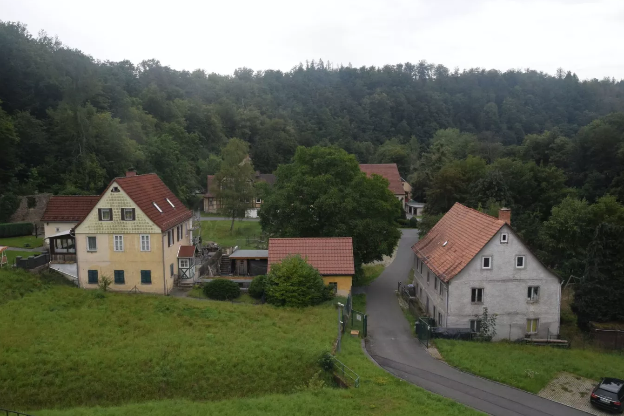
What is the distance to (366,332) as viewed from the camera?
28262 mm

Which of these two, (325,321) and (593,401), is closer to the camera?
(593,401)

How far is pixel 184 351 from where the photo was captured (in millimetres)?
22130

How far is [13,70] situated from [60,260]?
119 feet

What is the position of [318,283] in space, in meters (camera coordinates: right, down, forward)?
(0.43, 4.72, 30.47)

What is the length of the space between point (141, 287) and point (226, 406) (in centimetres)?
1626

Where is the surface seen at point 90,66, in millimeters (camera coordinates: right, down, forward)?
(-30003, -19038, 64406)

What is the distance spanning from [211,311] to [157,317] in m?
3.04

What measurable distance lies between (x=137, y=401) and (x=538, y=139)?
2937 inches

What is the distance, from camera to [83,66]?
6207 cm

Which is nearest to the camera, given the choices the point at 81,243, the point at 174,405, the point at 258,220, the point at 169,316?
the point at 174,405

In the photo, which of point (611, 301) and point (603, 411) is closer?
point (603, 411)

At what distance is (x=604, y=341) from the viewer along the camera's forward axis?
2999cm

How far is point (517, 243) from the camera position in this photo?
1126 inches

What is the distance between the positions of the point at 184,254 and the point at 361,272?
14.7 metres

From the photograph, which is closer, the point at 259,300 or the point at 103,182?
the point at 259,300

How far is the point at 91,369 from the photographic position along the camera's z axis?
2039 cm

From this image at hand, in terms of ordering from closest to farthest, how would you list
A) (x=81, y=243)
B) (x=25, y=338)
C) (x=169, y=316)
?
(x=25, y=338) < (x=169, y=316) < (x=81, y=243)

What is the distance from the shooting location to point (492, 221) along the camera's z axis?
2946 cm

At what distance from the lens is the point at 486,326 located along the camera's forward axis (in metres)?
28.4

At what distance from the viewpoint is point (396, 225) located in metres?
40.3

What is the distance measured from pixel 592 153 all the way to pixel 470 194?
2706 cm

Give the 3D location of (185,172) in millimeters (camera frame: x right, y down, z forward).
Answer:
(-18183, -5149, 69121)
